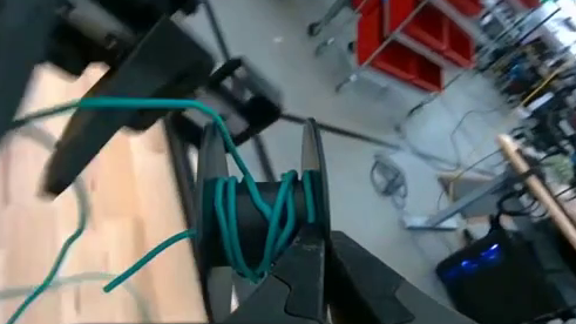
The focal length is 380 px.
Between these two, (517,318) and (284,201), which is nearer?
(284,201)

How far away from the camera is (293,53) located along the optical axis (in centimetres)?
293.8

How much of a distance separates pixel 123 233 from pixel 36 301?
0.344 feet

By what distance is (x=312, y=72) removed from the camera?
2944 millimetres

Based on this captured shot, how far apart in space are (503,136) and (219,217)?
2.25 meters

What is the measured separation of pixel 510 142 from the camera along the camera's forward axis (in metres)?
2.01

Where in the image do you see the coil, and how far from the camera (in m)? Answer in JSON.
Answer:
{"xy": [258, 220], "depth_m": 0.123}

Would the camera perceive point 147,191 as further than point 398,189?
No

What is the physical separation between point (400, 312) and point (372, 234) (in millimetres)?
2120

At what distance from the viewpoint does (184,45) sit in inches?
5.89

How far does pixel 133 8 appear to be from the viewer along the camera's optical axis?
6.25 inches

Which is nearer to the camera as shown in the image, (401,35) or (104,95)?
(104,95)

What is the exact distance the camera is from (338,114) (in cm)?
276.4

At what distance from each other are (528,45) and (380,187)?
3814 millimetres

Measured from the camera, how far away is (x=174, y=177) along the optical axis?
499 millimetres

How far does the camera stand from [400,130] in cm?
333.5

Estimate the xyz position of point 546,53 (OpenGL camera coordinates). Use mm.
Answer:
(3231, 1355, -4745)

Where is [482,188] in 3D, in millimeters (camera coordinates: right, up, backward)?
(1238, -169, -2385)
